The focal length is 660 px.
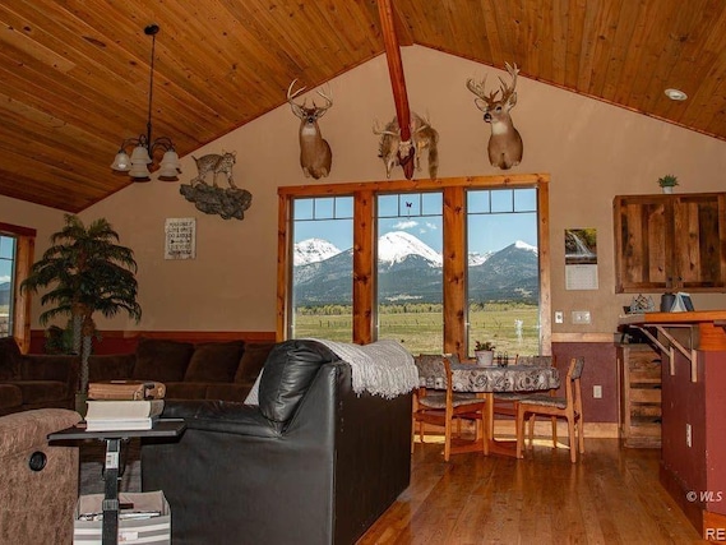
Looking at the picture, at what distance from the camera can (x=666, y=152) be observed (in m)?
6.47

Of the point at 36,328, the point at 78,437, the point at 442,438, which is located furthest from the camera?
the point at 36,328

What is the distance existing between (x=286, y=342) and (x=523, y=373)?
9.69 feet

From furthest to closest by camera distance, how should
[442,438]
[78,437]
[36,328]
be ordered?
[36,328] > [442,438] > [78,437]

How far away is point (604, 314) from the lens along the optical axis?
21.3ft

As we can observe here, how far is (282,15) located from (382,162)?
1.93m

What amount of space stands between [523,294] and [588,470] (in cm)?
230

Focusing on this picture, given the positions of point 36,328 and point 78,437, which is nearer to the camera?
point 78,437

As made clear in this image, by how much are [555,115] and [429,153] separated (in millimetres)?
1351

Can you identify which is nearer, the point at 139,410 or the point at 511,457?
the point at 139,410

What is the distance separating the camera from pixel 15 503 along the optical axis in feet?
7.36

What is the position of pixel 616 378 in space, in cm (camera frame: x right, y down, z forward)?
(248, 104, 642)

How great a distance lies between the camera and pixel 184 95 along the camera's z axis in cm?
666

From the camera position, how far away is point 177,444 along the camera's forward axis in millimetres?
2903

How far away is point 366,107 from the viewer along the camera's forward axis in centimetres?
736

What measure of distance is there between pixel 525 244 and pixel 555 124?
1269 mm

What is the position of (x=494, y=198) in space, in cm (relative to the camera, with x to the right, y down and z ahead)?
(139, -78, 699)

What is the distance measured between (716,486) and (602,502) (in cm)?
94

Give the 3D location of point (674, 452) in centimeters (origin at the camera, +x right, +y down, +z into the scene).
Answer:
(188, 109, 396)

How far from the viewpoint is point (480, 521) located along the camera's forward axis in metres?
3.57

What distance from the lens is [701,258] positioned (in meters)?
6.03

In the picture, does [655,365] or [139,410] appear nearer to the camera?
[139,410]

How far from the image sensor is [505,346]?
6.79 m
